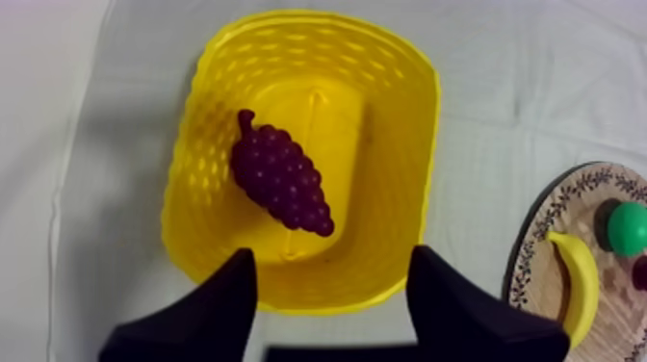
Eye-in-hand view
Q1. How far back from the lens is the yellow basket at column 423, row 125?
A1. 28.7 cm

Q2. distance camera the spot at pixel column 386, row 133
A2. 35.9 cm

Q3. depth check: the spot at pixel column 594, row 180 vs the spot at pixel column 403, row 245, which is farther
A3. the spot at pixel column 594, row 180

Q4. Where along the depth axis is the spot at pixel column 417, row 116, counting from the camera?
A4. 29.8 cm

Q5. Please report the distance between the lens and the spot at pixel column 106, row 224.
A5. 36.5 cm

